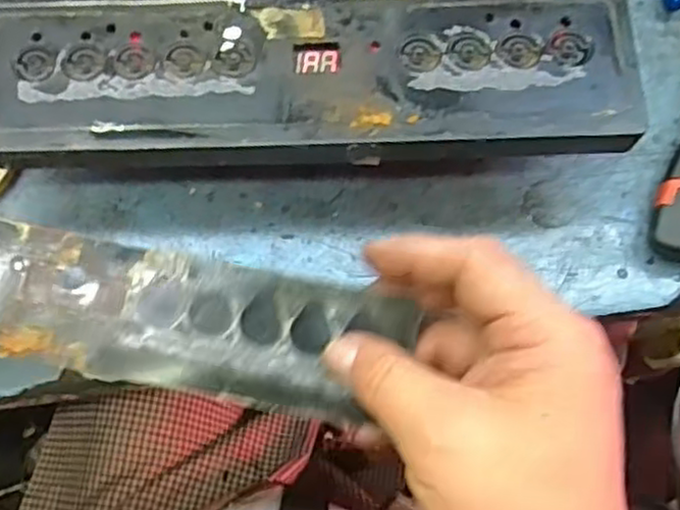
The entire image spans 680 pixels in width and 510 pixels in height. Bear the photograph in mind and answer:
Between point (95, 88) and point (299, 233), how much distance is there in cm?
11.2

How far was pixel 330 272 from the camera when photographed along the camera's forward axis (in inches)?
13.51

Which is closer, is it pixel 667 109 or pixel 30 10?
pixel 30 10

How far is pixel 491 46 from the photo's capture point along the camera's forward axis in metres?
0.324

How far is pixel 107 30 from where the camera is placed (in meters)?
0.312

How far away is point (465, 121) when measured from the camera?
0.309m

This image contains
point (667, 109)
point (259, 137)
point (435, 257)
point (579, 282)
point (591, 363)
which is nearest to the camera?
point (591, 363)

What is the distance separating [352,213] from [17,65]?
16.2cm

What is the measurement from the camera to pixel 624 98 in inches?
12.50

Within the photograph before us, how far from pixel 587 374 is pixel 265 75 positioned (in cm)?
17.4

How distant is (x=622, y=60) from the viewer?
0.325 metres

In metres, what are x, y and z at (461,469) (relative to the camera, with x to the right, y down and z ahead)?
(0.038, 0.070, 0.234)

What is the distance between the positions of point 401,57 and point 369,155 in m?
0.045

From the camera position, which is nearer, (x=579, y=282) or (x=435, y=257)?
(x=435, y=257)

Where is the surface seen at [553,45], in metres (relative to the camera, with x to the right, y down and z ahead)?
(0.088, -0.087, 0.327)

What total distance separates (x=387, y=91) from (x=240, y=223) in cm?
9.2

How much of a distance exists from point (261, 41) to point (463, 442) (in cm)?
18.7

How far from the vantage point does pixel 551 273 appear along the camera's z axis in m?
0.354

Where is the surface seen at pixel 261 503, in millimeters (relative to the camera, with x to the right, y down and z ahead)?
(-53, 167, 472)

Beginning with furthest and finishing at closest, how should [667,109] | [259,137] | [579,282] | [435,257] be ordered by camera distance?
[667,109]
[579,282]
[259,137]
[435,257]

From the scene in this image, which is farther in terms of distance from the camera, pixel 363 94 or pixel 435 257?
pixel 363 94

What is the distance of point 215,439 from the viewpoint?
574 mm

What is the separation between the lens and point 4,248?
28.8 cm
